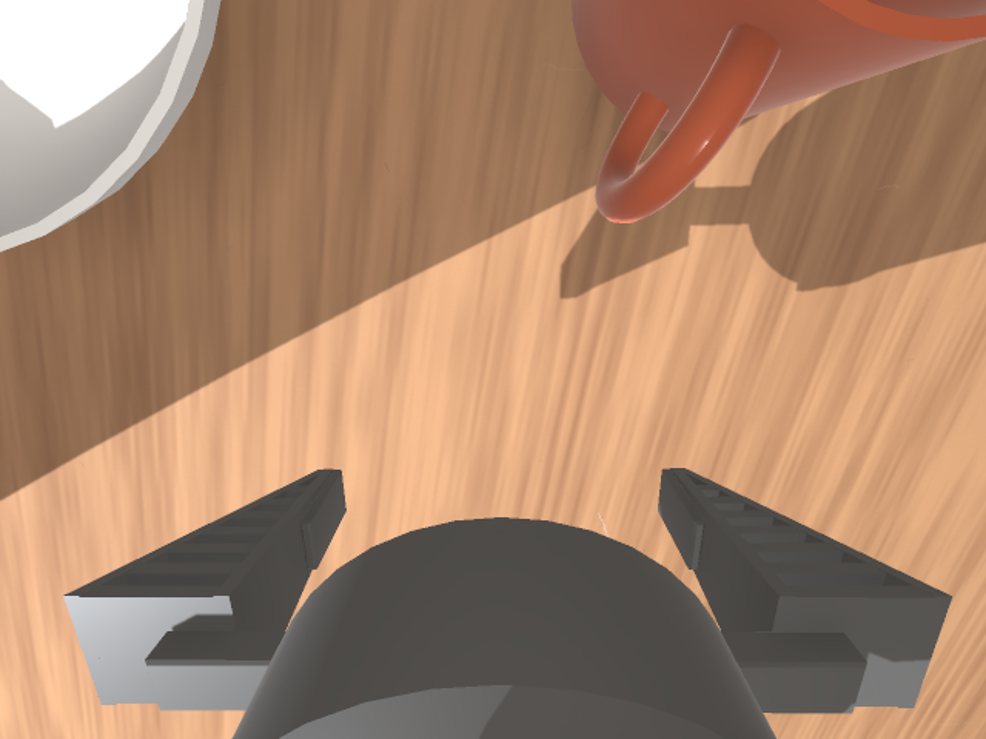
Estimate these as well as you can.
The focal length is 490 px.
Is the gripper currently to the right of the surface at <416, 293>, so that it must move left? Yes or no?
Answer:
Yes
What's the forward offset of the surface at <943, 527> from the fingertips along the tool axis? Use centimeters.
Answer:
9 centimeters
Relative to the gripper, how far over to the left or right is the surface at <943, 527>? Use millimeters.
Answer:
203 millimeters to the right
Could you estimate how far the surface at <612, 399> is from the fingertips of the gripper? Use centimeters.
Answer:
9 centimeters
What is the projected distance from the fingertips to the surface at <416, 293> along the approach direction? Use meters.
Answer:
0.08 meters
